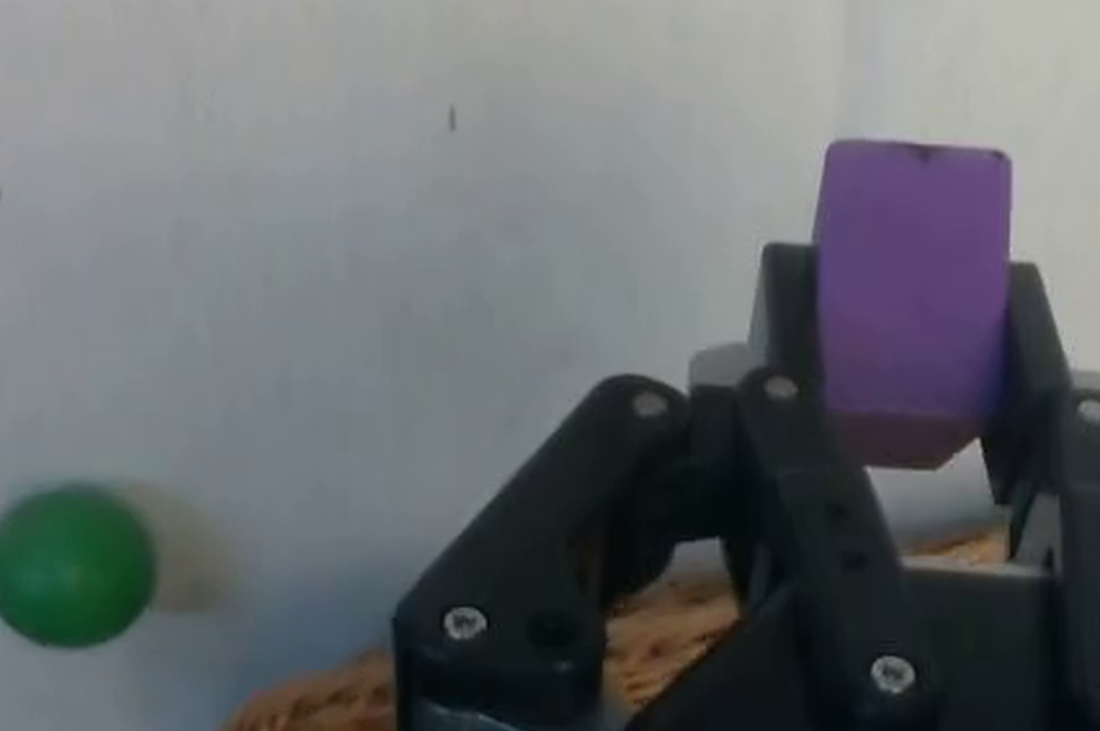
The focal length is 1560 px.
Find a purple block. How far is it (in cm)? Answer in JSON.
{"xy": [913, 214], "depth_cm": 20.7}
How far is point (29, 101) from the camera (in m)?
0.372
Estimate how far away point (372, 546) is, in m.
0.449
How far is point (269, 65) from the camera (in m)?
0.369
